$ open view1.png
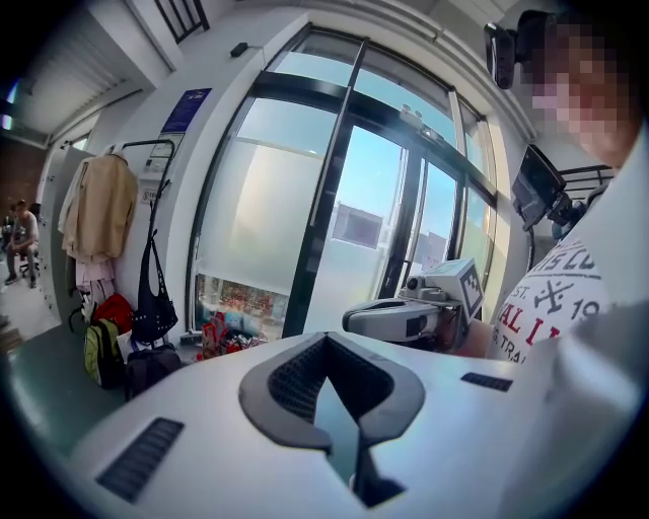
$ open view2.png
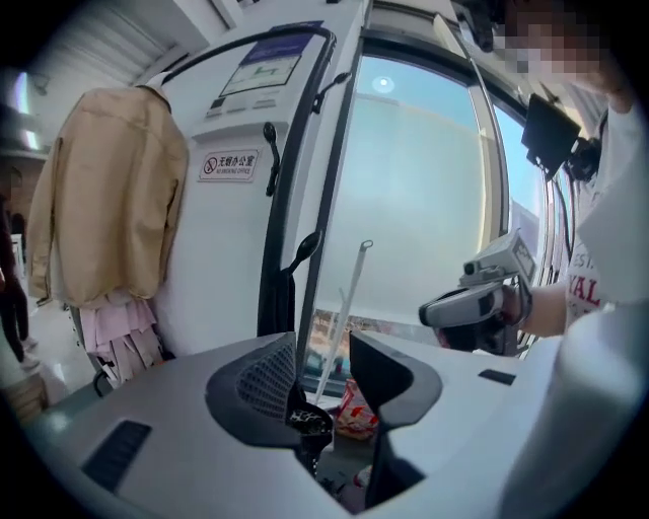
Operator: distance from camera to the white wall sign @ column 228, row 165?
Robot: 42.2 cm
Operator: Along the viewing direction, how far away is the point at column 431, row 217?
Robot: 69.7 cm
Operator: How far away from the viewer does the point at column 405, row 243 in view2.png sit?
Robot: 72.5 cm
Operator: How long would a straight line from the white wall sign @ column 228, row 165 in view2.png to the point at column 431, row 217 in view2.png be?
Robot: 93.3 cm
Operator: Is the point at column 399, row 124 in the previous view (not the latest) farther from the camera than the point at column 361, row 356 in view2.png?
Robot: yes
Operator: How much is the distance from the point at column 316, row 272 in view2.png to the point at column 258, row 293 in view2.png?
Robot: 29.7 cm
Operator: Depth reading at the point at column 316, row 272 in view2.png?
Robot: 67.0 cm
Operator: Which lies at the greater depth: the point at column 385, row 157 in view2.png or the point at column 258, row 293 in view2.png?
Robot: the point at column 385, row 157 in view2.png
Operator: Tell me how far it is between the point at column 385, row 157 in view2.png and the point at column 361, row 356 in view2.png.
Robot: 89.1 cm
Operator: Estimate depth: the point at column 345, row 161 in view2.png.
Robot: 70.6 cm
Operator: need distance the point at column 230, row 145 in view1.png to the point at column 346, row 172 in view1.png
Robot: 112.4 cm
